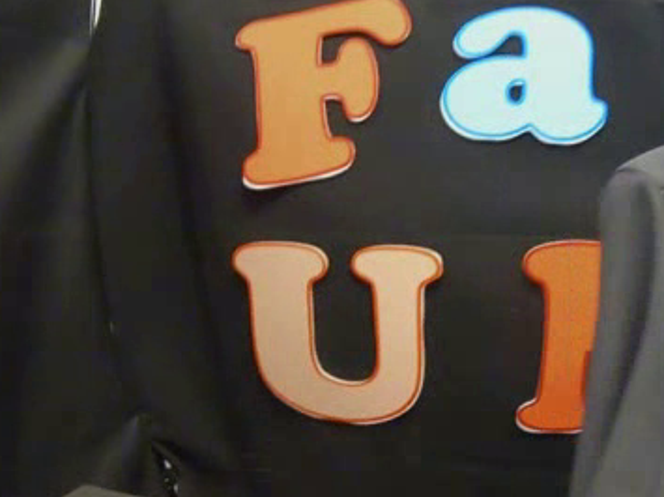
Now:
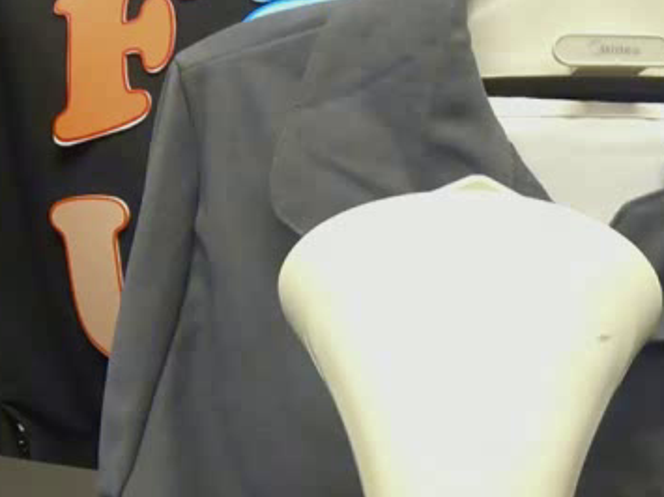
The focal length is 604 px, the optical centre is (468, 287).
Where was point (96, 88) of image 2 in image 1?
[290, 132]
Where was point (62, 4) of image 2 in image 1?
[245, 38]
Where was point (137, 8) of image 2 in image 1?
[333, 51]
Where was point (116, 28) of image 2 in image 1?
[312, 71]
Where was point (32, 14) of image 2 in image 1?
[204, 43]
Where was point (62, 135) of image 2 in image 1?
[253, 177]
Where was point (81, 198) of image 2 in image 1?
[272, 244]
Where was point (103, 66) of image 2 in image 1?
[298, 109]
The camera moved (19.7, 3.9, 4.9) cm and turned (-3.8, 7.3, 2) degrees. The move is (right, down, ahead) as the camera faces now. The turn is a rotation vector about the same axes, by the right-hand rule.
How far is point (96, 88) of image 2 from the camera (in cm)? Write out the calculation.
Match in image 1: (290, 132)
Lens distortion: too large to triangulate
Depth by eye ≈ 79.7 cm
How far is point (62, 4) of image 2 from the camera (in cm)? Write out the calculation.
Match in image 1: (245, 38)
Lens distortion: too large to triangulate
Depth by eye ≈ 74.9 cm
